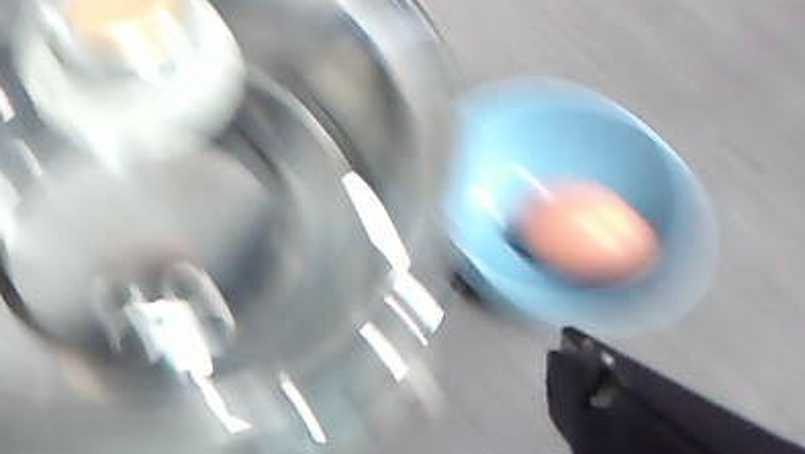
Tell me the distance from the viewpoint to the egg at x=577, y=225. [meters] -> Around 0.431 m.
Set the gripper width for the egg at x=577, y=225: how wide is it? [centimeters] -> I'd say 5.6 cm.
